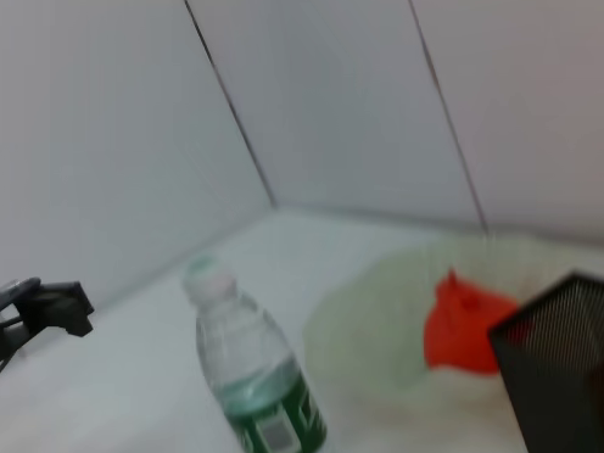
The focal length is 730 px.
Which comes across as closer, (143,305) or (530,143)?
(530,143)

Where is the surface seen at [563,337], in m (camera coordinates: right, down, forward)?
(0.148, 0.063, 0.423)

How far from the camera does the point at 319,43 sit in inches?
32.99

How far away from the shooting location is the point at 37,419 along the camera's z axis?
2.552 ft

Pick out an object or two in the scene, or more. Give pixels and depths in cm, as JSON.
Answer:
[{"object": "bottle", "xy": [256, 397], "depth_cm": 48.1}, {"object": "pen holder", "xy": [600, 385], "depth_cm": 35.9}]

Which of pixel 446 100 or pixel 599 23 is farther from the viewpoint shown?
pixel 446 100

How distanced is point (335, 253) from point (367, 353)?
274mm

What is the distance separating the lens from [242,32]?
0.937m

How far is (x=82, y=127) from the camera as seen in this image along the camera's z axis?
3.112 feet

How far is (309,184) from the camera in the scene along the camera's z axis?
1.013m

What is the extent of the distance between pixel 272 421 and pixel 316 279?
13.97 inches

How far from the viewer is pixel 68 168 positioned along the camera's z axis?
0.947 metres

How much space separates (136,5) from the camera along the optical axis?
96.4 centimetres

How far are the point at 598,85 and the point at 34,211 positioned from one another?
2.213 feet

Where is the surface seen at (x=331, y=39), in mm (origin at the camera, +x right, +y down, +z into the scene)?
(33, -209, 819)

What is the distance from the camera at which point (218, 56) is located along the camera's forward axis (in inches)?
39.87

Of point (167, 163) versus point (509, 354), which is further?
point (167, 163)

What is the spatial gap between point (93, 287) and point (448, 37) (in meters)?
0.573
